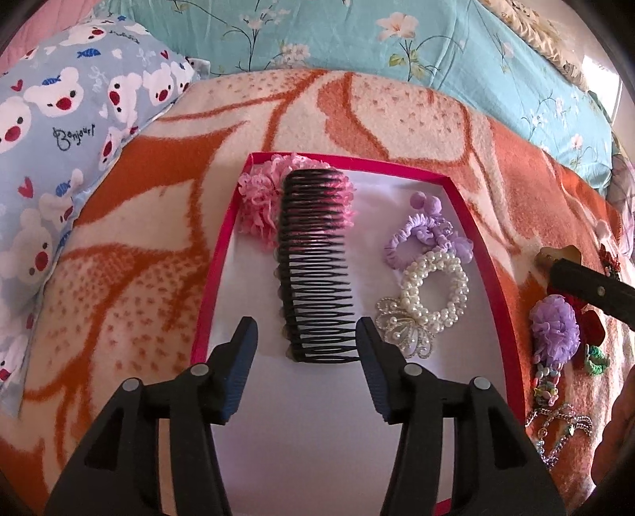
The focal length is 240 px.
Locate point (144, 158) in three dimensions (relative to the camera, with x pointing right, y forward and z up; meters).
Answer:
(-0.202, 0.240, 0.126)

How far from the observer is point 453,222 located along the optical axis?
20.5 cm

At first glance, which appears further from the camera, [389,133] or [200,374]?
[389,133]

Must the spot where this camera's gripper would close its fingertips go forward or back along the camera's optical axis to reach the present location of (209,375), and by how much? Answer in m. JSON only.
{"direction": "back", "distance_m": 0.059}

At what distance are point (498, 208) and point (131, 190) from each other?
470 millimetres

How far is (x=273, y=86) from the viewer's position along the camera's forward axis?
0.292 m

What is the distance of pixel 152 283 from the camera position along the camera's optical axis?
16.2cm

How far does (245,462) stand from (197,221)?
0.188 m

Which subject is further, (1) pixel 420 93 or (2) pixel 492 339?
(1) pixel 420 93

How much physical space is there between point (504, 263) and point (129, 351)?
365 mm

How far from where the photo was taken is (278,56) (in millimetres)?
289

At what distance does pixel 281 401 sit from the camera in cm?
12.5

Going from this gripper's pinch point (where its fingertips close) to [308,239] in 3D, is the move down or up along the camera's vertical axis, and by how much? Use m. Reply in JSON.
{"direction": "up", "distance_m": 0.048}

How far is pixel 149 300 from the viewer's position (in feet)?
0.504

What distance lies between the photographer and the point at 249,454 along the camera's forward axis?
102 mm

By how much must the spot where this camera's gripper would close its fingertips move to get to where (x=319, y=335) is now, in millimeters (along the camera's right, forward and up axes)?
(9, 17, -13)

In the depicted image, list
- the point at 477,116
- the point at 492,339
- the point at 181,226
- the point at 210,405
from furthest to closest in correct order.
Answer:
the point at 477,116 > the point at 181,226 > the point at 492,339 > the point at 210,405

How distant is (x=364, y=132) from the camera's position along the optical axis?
27.7 centimetres

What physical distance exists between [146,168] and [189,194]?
0.089 metres

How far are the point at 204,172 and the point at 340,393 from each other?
0.775 feet

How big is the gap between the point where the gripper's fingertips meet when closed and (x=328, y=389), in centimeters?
4.5

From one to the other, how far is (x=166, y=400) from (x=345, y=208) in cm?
16.2

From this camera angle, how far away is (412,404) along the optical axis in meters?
0.060

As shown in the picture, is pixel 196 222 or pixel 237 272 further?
pixel 196 222

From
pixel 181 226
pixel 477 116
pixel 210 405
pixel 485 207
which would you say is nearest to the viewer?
pixel 210 405

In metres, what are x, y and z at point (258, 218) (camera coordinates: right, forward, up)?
(-0.033, 0.169, 0.029)

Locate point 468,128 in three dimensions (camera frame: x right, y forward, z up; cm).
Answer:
(26.5, 28.8, 21.3)
